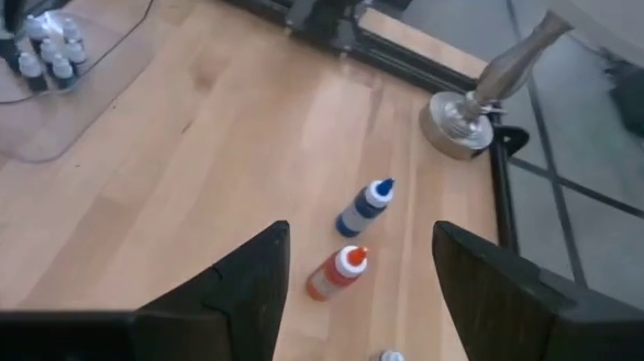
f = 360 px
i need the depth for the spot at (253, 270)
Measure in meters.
Approximately 0.072 meters.
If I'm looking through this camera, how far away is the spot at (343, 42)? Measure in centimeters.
Roughly 62.9 centimeters.
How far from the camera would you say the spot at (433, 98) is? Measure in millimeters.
About 621 millimeters.
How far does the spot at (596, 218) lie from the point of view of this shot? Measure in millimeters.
Roughly 2047 millimeters.
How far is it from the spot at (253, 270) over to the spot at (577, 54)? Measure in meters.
Roughly 4.112 meters in a straight line.
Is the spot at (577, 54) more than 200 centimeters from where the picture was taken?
Yes.
